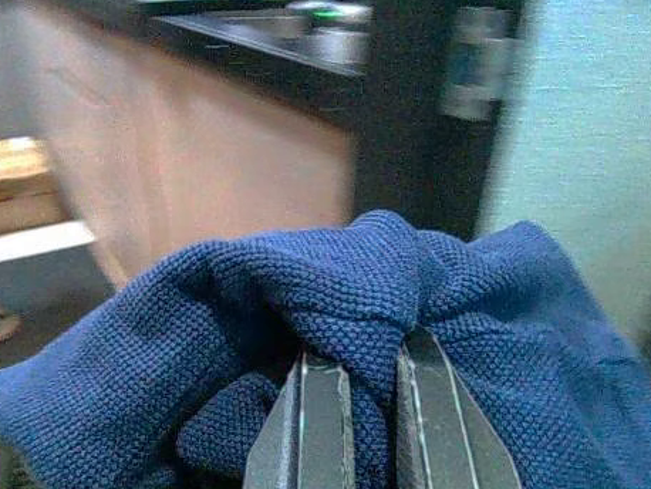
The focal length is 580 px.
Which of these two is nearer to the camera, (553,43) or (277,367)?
(277,367)

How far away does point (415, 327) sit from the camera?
0.091 m

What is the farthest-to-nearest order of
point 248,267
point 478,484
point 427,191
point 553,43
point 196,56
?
point 196,56
point 427,191
point 553,43
point 248,267
point 478,484

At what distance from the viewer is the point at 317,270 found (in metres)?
0.087

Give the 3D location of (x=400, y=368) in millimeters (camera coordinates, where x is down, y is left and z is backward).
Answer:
(18, -10, -82)

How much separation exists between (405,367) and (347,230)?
0.099ft

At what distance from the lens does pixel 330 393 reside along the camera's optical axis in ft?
0.252

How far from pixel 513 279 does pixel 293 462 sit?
0.067 meters

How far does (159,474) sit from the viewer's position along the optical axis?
0.092m

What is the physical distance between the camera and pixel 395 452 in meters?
0.082

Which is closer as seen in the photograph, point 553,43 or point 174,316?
point 174,316

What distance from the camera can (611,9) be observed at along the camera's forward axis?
1.038 ft

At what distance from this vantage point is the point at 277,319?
0.095m

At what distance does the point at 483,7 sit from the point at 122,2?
765 mm

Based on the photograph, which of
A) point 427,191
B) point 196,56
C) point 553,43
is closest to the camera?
point 553,43

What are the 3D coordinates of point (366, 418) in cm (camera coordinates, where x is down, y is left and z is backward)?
(2.4, -0.6, -8.1)

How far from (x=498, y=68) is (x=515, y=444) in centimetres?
28.5

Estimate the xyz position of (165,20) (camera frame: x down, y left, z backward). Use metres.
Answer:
(-0.326, 0.233, -0.840)

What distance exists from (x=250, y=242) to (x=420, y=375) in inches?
1.27

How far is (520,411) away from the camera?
0.307 feet

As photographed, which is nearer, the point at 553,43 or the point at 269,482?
the point at 269,482

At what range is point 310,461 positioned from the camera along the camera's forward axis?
0.221 ft

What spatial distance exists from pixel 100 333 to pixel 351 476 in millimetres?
52
